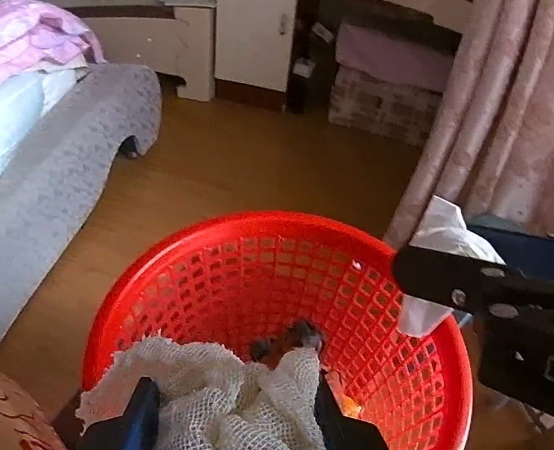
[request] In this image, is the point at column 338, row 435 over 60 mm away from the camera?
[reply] Yes
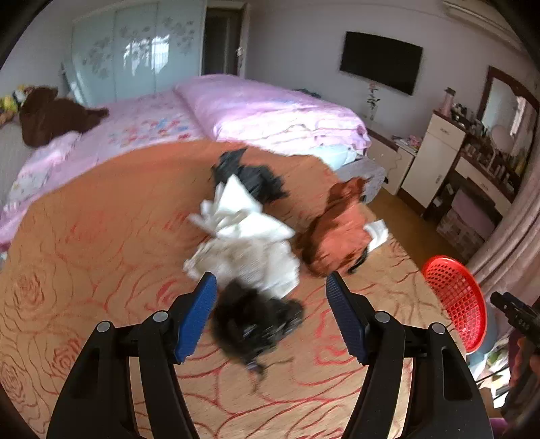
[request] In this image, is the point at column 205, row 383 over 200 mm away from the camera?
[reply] No
